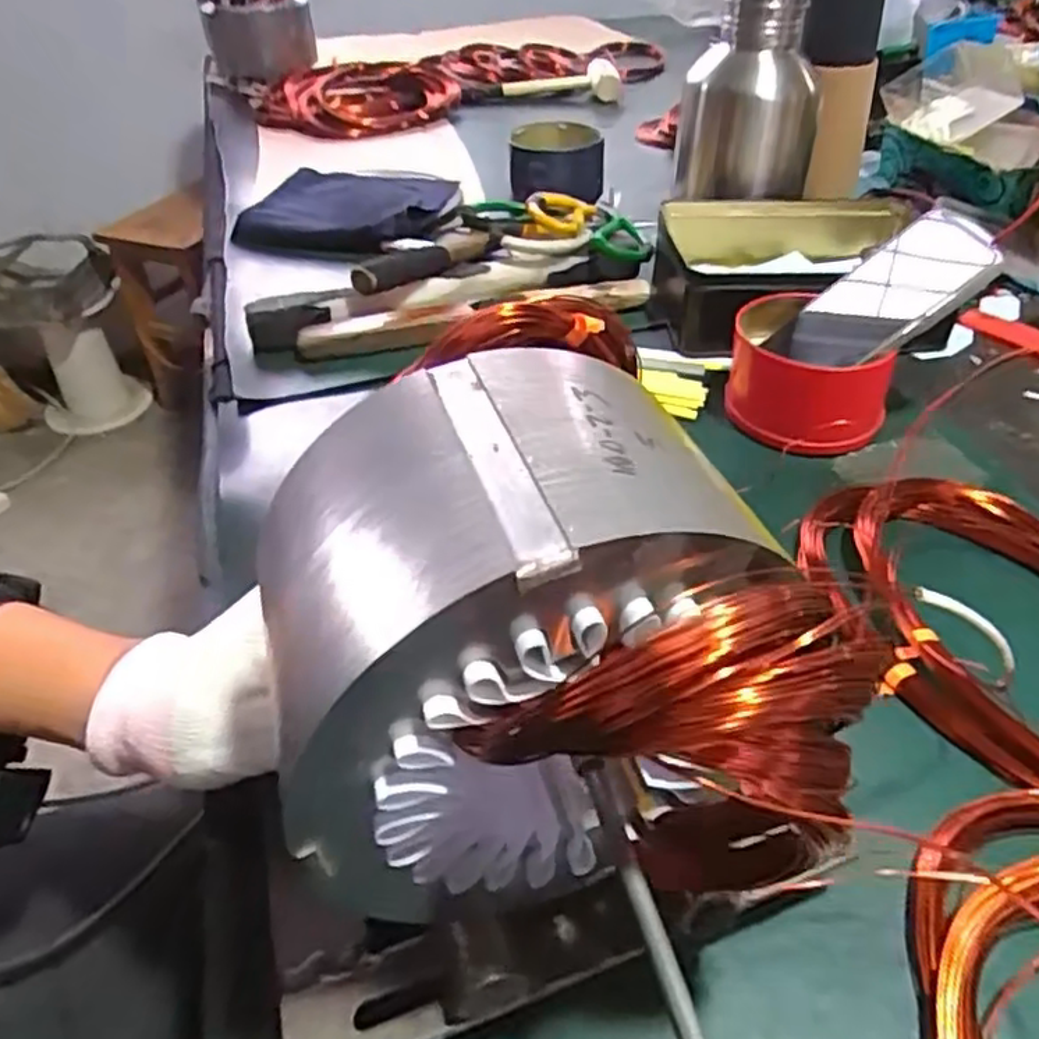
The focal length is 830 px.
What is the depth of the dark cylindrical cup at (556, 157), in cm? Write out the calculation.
Endpoints: (509, 162), (604, 162)
True size ≈ 9.7 cm
Size in pixels = 604 - 509 = 95 px
Distance from the camera = focal length · true size / size in pixels = 830 · 9.7 / 95 = 84.7 cm
